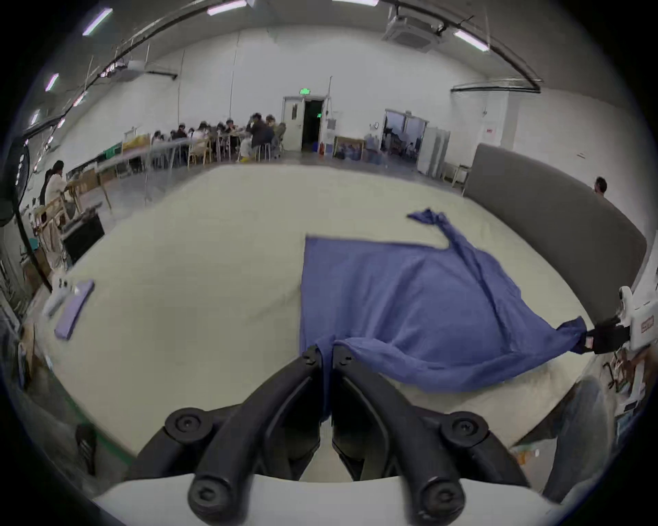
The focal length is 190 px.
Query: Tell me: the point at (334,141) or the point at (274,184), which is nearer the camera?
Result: The point at (274,184), it seems.
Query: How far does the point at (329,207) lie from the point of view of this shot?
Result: 0.6 m from the camera.
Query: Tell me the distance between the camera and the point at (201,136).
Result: It's 3.4 m away.
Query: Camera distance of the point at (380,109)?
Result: It's about 5.3 m away.
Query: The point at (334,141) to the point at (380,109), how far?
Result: approx 2.1 m
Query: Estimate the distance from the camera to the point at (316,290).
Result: Maybe 0.3 m.
